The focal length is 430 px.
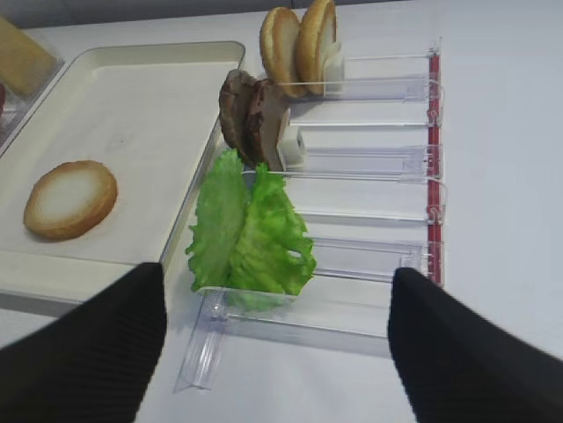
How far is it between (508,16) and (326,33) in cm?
24.5

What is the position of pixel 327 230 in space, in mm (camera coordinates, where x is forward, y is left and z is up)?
(382, -39, -29)

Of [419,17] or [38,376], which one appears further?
[419,17]

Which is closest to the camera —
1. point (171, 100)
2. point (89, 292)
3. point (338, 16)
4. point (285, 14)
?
point (89, 292)

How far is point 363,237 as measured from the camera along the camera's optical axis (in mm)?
371

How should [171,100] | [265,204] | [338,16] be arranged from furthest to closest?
[338,16], [171,100], [265,204]

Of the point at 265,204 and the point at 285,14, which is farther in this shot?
the point at 285,14

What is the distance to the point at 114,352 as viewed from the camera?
8.8 centimetres

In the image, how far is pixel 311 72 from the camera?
1.431 feet

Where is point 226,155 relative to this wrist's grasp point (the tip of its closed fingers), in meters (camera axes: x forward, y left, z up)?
(0.189, 0.041, 0.056)

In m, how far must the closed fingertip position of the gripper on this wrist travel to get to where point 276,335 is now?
0.23

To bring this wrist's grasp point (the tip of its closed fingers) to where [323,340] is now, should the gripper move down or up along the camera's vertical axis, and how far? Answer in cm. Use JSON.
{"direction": "down", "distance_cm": 8.2}

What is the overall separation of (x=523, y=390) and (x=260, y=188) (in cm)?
25.9

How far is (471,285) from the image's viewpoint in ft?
1.08

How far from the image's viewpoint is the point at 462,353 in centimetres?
8.0

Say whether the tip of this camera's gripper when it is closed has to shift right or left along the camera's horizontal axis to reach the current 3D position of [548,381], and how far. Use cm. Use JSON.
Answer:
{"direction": "right", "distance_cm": 4.1}

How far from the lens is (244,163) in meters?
0.39

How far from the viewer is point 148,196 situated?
44.5cm

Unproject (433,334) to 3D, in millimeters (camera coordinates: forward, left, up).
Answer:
(94, -32, -29)

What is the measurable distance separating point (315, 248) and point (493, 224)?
0.15 metres

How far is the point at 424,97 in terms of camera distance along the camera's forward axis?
460mm

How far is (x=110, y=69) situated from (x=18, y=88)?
4.81 inches

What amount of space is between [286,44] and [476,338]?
40.6cm

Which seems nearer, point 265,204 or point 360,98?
point 265,204

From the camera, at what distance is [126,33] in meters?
0.67

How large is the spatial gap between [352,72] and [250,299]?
0.30 metres

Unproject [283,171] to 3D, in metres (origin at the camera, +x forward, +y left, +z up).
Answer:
(0.421, 0.000, 0.026)
